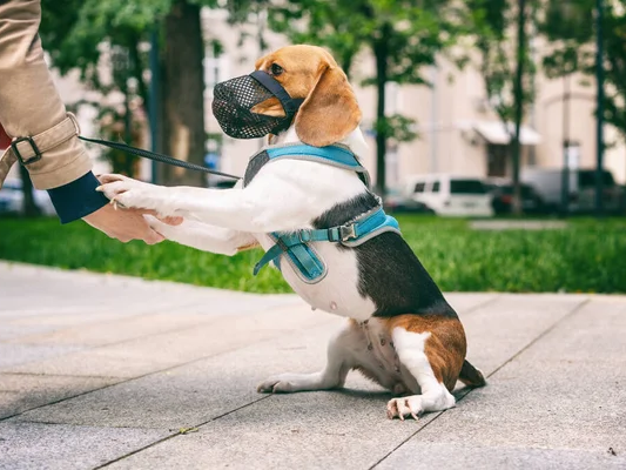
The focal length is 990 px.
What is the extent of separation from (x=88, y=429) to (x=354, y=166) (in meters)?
1.43

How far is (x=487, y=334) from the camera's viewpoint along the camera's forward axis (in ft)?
20.8

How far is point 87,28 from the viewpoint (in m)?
17.4

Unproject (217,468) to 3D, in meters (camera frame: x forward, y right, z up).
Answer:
(3.07, -0.30, -0.73)

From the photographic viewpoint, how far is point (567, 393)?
4344 mm

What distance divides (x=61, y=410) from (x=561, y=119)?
46.9 meters

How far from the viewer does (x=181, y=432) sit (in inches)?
140

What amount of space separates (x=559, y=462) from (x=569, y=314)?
14.3ft

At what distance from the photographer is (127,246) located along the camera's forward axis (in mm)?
12749

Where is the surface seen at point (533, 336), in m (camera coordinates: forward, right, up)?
(6.19, 1.39, -0.64)

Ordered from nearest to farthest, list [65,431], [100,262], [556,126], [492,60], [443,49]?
[65,431], [100,262], [443,49], [492,60], [556,126]

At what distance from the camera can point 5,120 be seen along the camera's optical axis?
3.60 meters

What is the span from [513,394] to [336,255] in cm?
108

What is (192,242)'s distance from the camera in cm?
416

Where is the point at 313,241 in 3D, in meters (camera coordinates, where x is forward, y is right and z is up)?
(3.87, 0.00, -0.03)

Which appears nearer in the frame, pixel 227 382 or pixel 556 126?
pixel 227 382

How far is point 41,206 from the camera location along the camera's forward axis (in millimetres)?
38876

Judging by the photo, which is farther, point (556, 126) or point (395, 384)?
point (556, 126)

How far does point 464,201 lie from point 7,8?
3303cm

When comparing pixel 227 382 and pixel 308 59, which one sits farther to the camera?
pixel 227 382

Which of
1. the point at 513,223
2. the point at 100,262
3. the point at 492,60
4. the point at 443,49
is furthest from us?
the point at 492,60

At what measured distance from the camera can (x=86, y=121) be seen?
3796cm

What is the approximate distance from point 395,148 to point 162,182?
103ft
